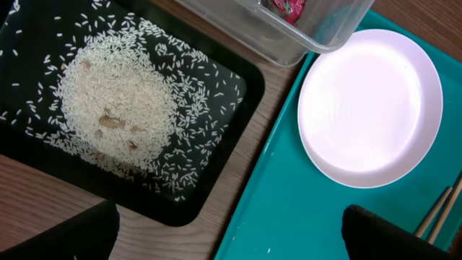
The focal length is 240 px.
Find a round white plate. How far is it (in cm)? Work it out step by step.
Position in the image: (371, 100)
Opposite edges: (307, 152), (434, 67)
Span in pixels = sqrt((434 - 307)**2 + (152 - 67)**2) = 153 px
Real span ~ 18.6 cm
Distance from the camera = focal length * real span / span in pixels = 240 * 18.6 / 153 = 29.2 cm
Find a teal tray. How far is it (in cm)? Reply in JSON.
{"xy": [284, 227], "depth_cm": 30.1}
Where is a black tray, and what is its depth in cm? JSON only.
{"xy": [22, 147], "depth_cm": 23.7}
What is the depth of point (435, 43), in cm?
30.2
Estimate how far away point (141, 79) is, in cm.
25.5
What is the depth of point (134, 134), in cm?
26.1
